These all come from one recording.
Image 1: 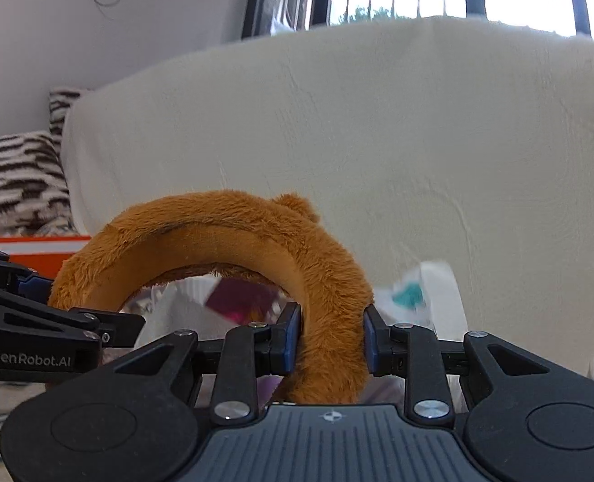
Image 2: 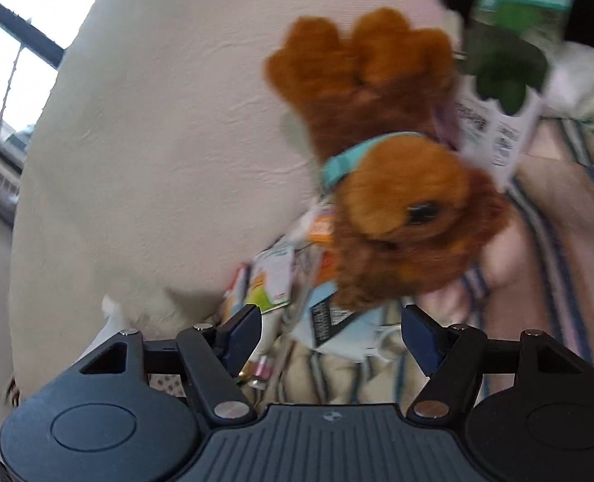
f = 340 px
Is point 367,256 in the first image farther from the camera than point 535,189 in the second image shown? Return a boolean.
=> True
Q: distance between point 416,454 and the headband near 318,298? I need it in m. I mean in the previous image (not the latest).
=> About 0.087 m
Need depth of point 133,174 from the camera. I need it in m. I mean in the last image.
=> About 0.480 m
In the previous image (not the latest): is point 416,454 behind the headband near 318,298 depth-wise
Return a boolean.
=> False
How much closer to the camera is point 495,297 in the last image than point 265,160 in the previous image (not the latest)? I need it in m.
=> 0.295 m
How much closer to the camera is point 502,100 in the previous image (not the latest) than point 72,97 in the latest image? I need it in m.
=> 0.138 m
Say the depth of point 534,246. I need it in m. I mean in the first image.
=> About 0.273 m
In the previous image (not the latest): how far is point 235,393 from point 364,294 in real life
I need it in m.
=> About 0.077 m
